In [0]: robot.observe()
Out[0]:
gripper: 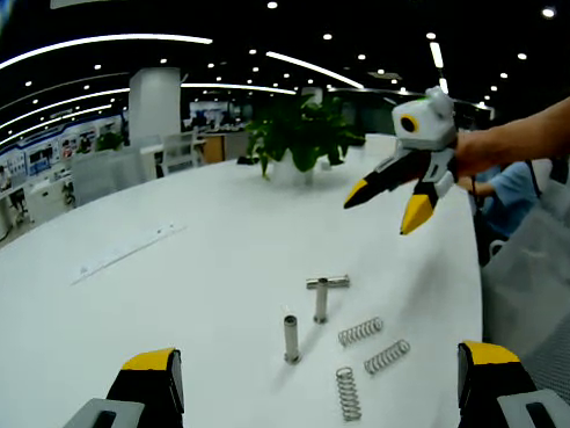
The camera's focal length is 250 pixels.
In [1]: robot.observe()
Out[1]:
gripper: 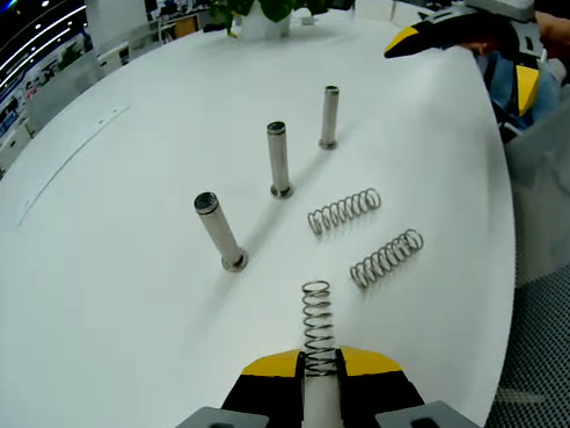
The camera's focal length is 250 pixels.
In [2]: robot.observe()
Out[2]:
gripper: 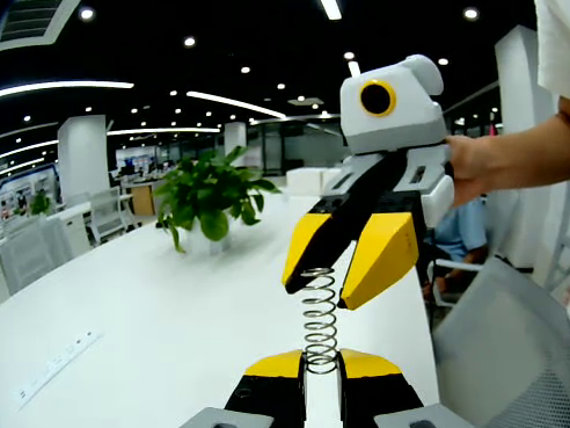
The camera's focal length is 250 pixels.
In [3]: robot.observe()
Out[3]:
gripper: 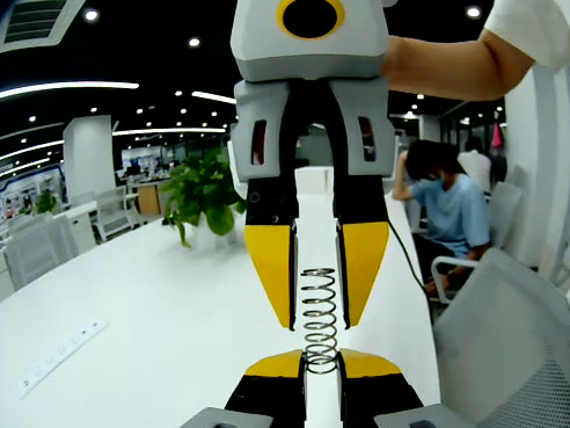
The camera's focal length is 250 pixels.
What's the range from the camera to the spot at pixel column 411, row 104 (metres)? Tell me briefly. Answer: 5.08 m or so.
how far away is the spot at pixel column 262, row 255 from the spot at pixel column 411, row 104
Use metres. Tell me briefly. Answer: Straight line: 6.47 m.
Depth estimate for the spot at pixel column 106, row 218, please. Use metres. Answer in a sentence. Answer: I'd estimate 2.37 m.
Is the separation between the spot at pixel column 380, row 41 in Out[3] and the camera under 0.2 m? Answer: Yes
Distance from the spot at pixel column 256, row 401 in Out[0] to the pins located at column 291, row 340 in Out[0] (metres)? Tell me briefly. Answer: Straight line: 0.07 m.
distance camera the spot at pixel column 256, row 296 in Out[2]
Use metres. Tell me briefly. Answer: About 0.48 m.
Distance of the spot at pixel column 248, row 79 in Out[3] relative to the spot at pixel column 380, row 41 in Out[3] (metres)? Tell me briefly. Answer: Looks like 0.07 m.
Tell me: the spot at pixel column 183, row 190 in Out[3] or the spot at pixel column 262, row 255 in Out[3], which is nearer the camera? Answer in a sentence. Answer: The spot at pixel column 262, row 255 in Out[3] is closer to the camera.
